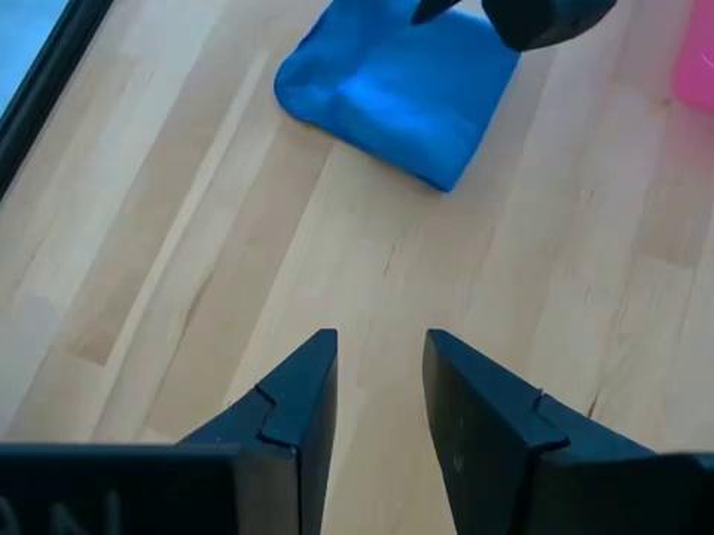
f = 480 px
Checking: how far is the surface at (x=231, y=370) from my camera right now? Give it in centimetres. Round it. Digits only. 34
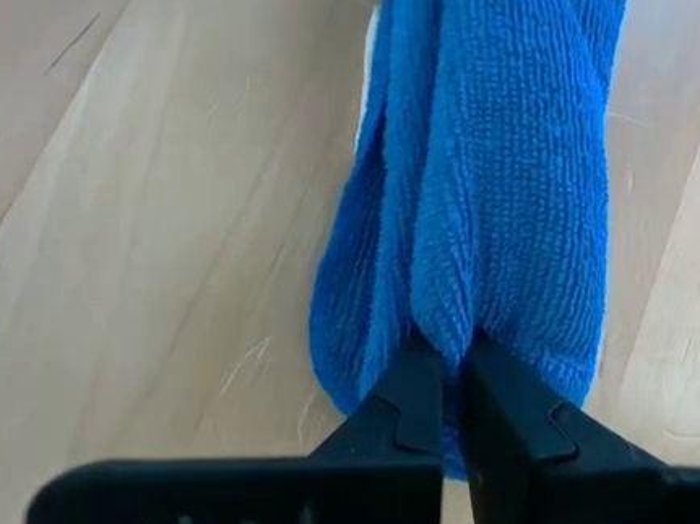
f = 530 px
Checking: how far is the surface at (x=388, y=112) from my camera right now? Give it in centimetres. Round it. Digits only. 10
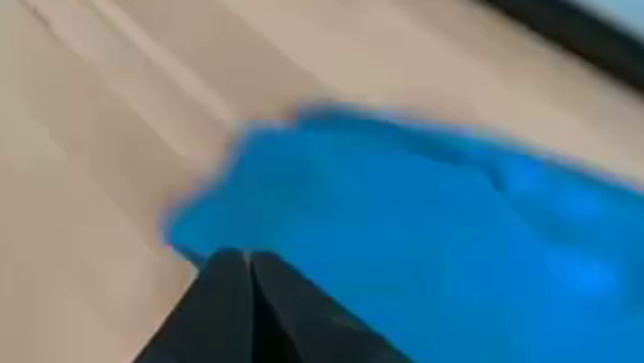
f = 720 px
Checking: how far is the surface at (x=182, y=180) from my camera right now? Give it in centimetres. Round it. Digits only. 41
